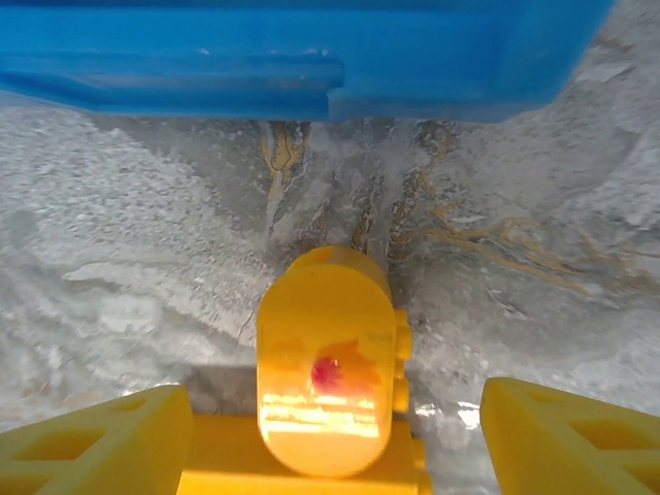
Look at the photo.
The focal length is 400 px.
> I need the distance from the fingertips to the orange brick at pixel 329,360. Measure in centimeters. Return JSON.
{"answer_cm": 1.6}
